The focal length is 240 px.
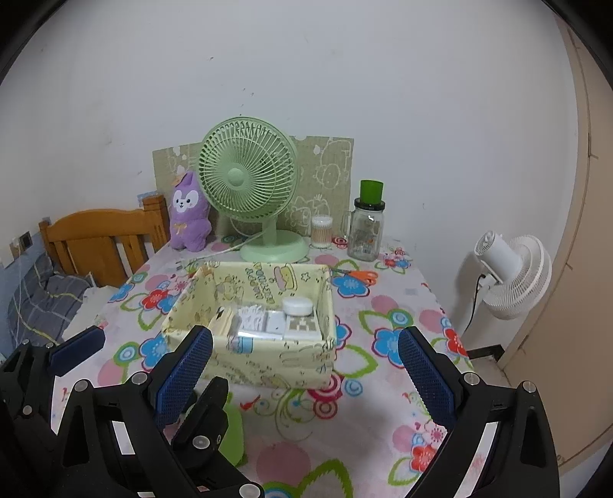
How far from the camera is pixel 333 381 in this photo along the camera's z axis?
0.930 ft

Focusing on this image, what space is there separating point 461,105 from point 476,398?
0.767 m

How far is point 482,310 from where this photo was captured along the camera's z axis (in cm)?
85.9

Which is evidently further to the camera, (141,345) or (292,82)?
(292,82)

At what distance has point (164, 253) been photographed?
0.590 meters

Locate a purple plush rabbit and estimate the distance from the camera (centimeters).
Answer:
(190, 210), 56.2 centimeters

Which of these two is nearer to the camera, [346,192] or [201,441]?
[201,441]

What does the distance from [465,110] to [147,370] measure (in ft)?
3.158

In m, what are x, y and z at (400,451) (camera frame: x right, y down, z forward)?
(0.109, 0.214, 0.188)

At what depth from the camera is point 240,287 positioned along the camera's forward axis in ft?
1.206

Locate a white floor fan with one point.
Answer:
[511,276]

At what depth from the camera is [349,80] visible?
18.47 inches

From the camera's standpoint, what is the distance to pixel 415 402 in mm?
244

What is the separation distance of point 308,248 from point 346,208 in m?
0.162

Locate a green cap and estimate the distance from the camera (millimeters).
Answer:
[371,191], 486 millimeters

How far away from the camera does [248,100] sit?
50.3 centimetres

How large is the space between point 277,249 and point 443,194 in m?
0.521

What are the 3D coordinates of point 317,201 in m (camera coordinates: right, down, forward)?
(0.036, -0.170, 0.643)

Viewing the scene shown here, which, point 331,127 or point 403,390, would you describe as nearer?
point 403,390

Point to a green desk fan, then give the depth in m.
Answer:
[248, 181], 0.401 m

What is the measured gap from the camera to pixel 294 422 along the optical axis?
232mm
